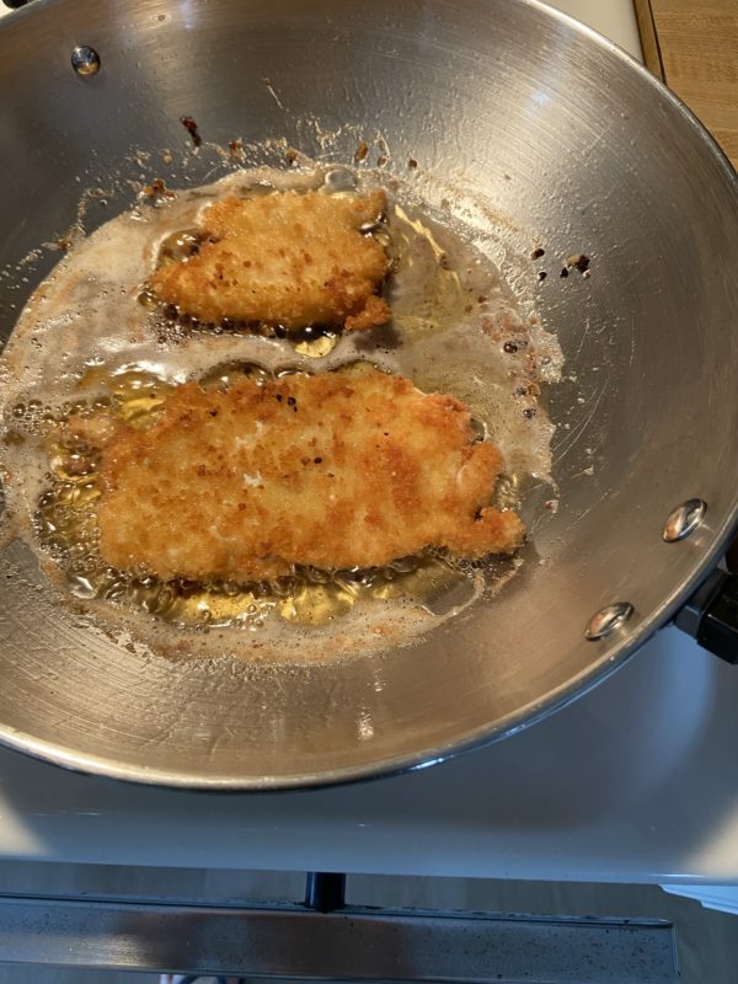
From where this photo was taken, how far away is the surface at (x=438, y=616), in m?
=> 0.418 m or so.
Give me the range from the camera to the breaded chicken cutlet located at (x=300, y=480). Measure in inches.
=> Depth: 17.1 in.
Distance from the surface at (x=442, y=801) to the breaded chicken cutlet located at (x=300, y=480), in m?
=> I get 0.142 m.
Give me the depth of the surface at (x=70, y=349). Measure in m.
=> The depth is 0.476 m.
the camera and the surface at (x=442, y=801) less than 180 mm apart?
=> no
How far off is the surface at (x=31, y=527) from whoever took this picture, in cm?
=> About 44.0 cm.
